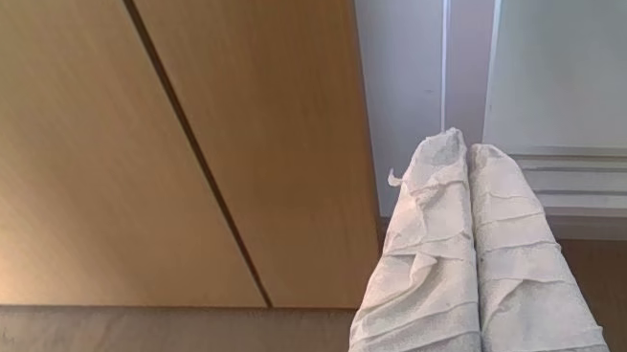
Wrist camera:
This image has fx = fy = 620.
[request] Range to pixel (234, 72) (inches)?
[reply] The depth is 20.8 in.
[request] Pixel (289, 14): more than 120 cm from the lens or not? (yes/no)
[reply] no
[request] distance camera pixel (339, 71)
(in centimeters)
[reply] Estimated at 51.2 cm.
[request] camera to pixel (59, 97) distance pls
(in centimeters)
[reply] Looks like 57.7 cm.
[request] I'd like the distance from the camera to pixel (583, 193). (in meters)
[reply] 0.841 m or so.
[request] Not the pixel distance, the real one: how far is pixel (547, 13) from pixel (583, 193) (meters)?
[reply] About 0.385 m apart.
